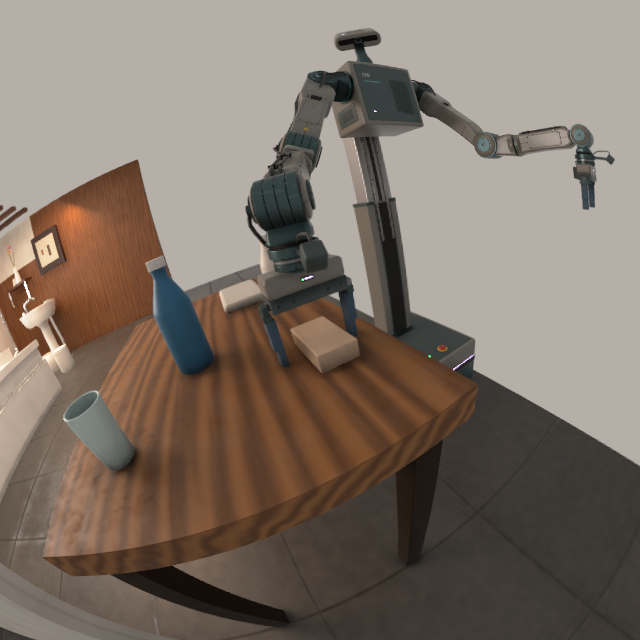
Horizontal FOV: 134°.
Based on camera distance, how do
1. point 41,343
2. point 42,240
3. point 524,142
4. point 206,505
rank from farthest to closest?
point 41,343 → point 42,240 → point 524,142 → point 206,505

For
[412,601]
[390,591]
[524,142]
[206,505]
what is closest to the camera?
[206,505]

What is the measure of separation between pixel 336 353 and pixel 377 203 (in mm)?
915

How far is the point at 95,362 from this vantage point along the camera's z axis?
276.4 cm

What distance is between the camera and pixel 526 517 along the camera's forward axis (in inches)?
21.66

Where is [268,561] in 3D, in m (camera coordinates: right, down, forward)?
(-0.175, 0.821, 0.662)

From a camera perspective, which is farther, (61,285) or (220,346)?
(61,285)

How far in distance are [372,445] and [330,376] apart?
127 mm

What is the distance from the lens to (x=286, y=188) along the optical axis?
286mm

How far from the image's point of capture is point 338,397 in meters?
0.304

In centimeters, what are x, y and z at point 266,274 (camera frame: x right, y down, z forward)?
(-7.0, -6.0, 35.1)

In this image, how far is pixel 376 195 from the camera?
1.059 m

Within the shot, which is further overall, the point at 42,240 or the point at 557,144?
the point at 42,240

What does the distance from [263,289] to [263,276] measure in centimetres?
2.0

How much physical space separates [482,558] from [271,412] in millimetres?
852

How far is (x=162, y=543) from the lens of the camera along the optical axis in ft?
0.511

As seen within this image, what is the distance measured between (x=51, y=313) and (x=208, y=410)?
5.042 meters

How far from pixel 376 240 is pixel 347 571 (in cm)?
125.0

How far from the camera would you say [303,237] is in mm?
317

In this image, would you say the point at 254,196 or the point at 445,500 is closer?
the point at 254,196

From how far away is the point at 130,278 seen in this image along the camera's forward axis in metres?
3.916

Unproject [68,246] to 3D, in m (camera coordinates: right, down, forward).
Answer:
(-4.381, -1.280, 3.207)

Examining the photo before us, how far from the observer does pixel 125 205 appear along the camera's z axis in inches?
137.61
